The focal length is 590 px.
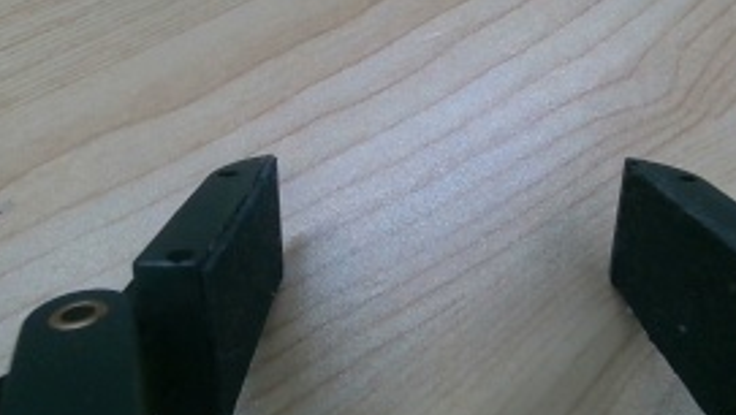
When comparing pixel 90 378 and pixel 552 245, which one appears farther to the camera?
pixel 552 245

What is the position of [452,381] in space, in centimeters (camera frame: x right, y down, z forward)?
(1.4, 2.9, 9.9)

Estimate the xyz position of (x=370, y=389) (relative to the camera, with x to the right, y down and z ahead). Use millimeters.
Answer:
(1, 30, 99)

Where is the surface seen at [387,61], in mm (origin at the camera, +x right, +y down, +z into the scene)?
(4, -33, 129)

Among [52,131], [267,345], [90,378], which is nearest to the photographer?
[90,378]

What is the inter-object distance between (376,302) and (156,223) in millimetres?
44

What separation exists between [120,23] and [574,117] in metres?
0.10

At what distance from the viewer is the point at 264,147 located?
12.0cm

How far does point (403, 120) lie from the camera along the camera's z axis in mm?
122

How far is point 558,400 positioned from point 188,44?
10.5 cm

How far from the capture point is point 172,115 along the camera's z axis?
12.4 cm

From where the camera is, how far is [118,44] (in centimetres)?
13.4

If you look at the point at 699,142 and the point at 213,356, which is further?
the point at 699,142

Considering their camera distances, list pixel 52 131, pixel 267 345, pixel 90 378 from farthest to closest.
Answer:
pixel 52 131 → pixel 267 345 → pixel 90 378

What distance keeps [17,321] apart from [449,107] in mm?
90

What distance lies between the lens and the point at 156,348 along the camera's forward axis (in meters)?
0.07

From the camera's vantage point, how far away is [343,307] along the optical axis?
10.5cm

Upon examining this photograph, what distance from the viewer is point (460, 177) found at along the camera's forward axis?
4.54 inches

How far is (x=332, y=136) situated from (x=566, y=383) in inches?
2.49

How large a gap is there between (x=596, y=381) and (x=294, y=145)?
0.232ft

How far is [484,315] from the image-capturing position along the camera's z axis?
0.10m

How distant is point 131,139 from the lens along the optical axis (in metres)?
0.12
